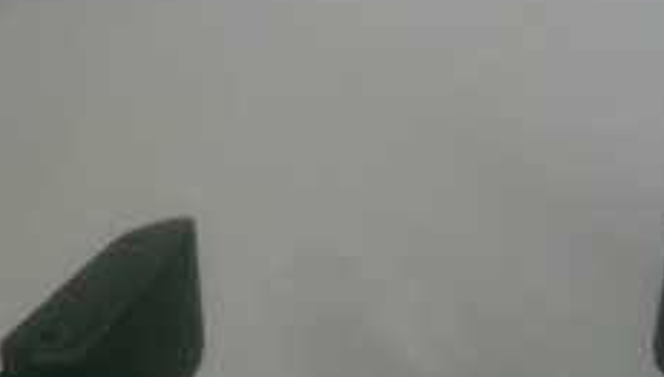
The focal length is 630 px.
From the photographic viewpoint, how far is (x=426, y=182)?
17.2 cm

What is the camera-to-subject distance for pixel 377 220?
0.166 metres

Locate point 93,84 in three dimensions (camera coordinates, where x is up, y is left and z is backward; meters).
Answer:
(0.034, 0.079, -0.214)

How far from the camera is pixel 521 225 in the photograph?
15.9 centimetres

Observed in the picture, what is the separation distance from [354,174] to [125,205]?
0.214 feet

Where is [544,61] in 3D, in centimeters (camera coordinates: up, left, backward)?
(4.0, -6.8, -19.6)

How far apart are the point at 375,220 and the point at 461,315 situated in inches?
1.39

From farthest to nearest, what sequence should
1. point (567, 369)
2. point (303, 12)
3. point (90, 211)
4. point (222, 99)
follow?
point (303, 12), point (222, 99), point (90, 211), point (567, 369)

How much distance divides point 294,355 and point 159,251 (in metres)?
0.069

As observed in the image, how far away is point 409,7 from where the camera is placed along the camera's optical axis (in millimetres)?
221

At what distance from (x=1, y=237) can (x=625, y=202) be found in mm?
169

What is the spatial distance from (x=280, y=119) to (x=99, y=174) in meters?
0.055

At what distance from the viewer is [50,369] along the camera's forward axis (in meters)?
0.062

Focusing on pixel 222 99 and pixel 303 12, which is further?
pixel 303 12

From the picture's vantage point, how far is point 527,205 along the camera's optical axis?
0.534 ft

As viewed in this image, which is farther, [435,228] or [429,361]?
[435,228]

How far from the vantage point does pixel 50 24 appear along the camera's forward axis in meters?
0.237

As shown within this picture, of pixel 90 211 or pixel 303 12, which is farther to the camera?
pixel 303 12

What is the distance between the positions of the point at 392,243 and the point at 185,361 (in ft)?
0.262

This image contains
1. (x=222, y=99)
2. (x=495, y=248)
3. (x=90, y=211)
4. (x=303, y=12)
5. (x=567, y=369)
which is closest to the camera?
(x=567, y=369)

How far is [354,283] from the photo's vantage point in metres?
0.155

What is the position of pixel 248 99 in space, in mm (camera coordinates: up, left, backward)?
(28, 26, -201)

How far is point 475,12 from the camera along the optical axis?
0.214 meters
